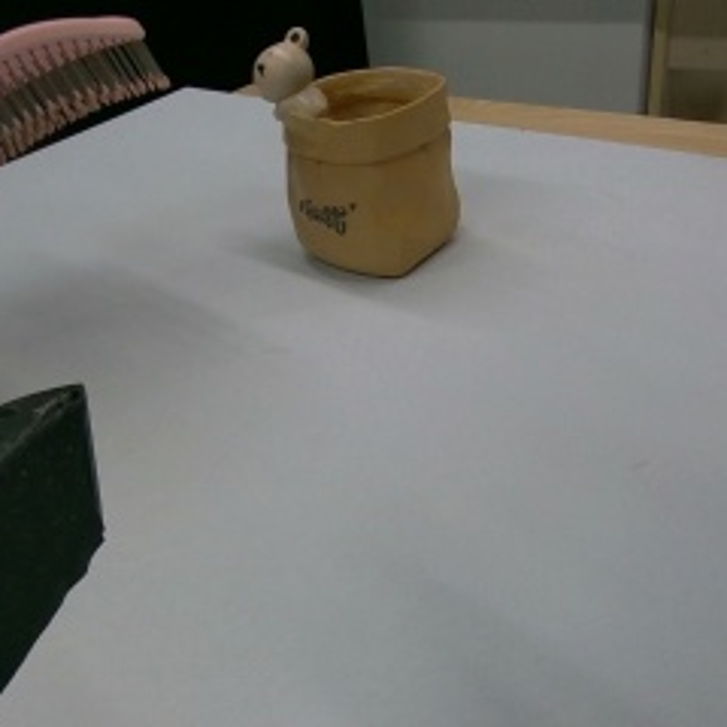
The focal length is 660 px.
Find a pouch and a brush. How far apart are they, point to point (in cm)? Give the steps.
Pouch: pixel (374, 168), depth ~ 27.9 cm
Brush: pixel (10, 104), depth ~ 25.3 cm
Offset in the image plane ~ 14.3 cm
Depth offset = 27.9 - 25.3 = 2.6 cm
Straight-line distance = sqrt(offset in the image plane**2 + depth offset**2) = sqrt(14.3**2 + 2.6**2) = 14.5 cm
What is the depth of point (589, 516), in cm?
19.0
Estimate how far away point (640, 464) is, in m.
0.201
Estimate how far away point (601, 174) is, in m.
0.362
